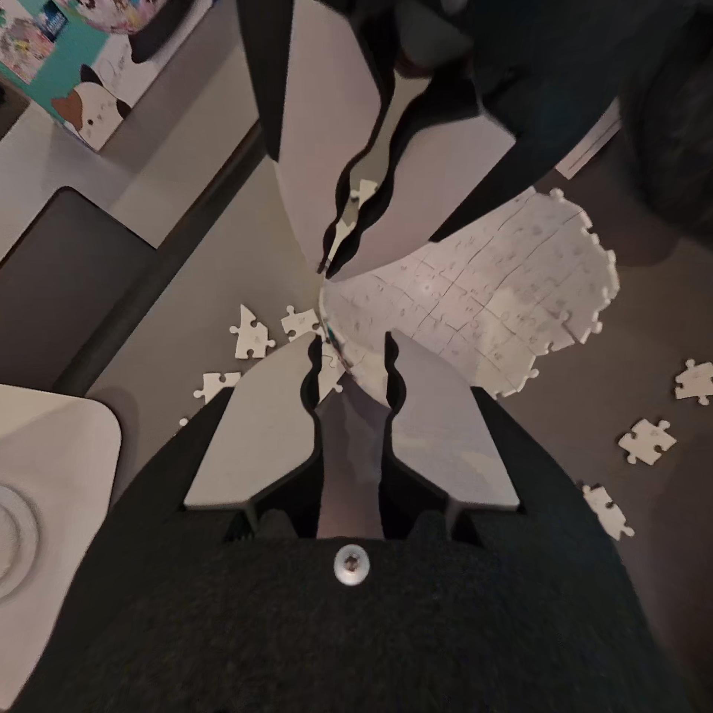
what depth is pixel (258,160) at It's roughly 237 millimeters from the lens.
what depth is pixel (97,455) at It's roughly 224 millimeters from the lens.
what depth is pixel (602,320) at It's roughly 227 millimeters from the lens.
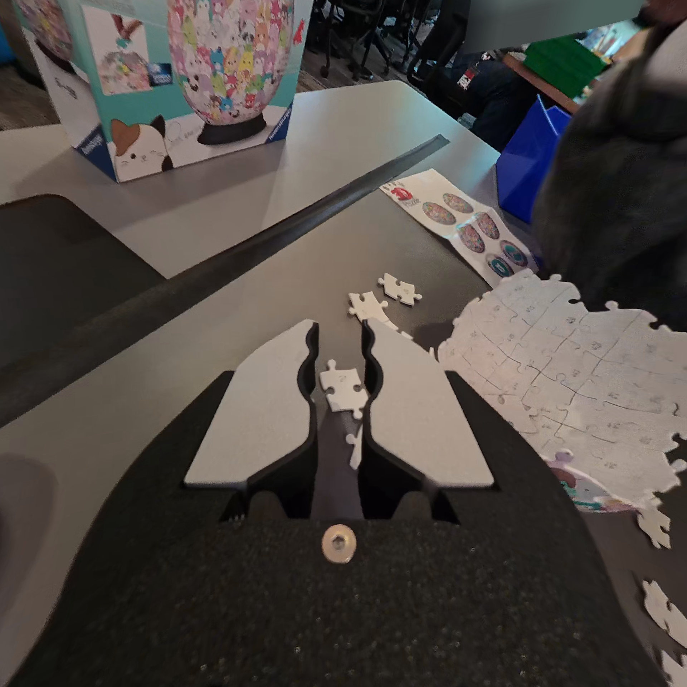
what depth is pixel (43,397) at It's roughly 132 millimeters from the lens.
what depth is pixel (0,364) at It's roughly 132 millimeters from the lens.
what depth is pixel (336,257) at It's roughly 253 millimeters from the lens.
